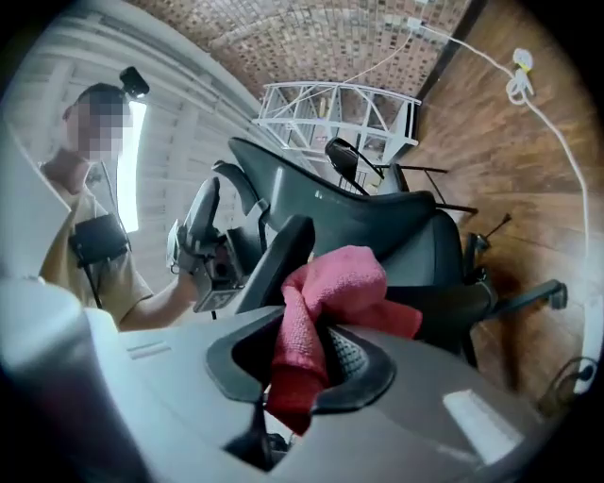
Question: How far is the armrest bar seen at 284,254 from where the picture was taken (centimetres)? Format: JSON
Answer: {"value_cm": 11.9}

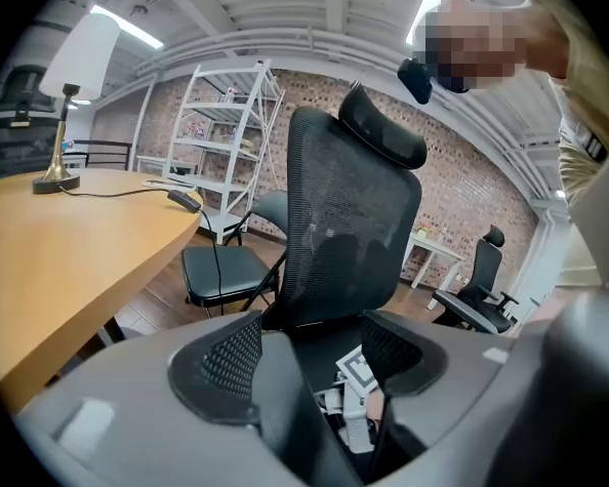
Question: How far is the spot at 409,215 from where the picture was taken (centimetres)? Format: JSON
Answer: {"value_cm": 42.7}

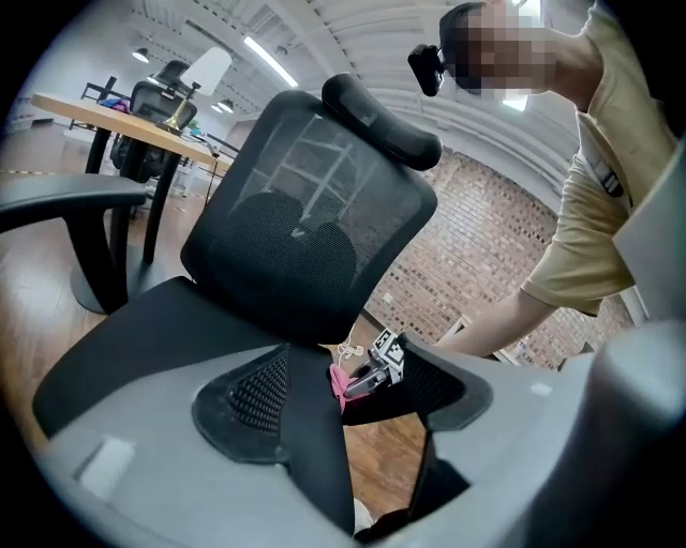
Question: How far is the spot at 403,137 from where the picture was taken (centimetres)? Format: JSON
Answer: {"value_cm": 34.1}

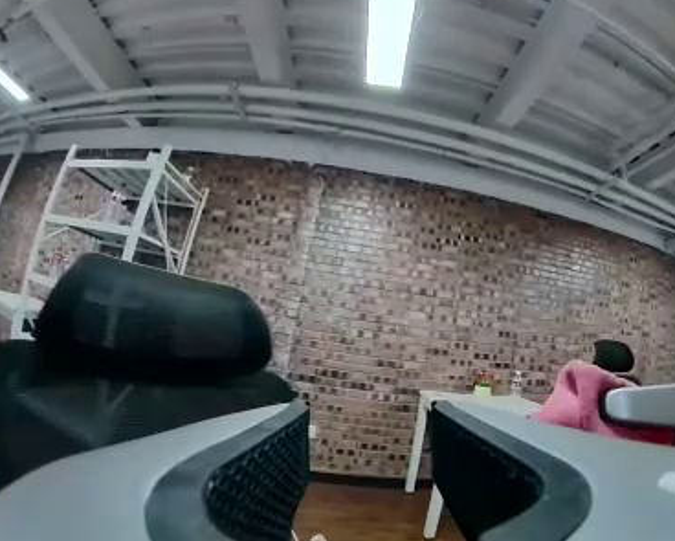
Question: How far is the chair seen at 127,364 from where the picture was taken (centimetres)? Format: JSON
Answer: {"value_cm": 34.9}

